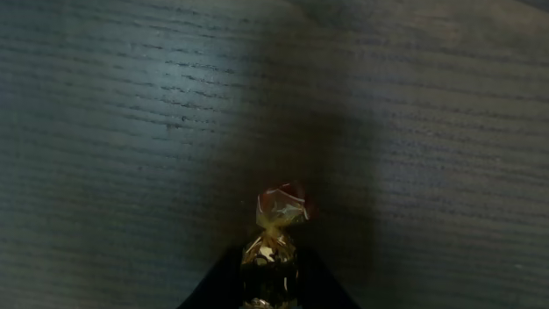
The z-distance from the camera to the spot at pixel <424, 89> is 3.5 in.
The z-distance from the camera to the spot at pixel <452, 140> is 3.6 in.
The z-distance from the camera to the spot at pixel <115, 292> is 4.0 in.
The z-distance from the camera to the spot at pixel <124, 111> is 3.6 in.
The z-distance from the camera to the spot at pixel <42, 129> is 3.6 in.
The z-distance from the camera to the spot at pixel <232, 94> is 3.5 in.
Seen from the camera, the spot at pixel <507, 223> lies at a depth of 3.8 in.
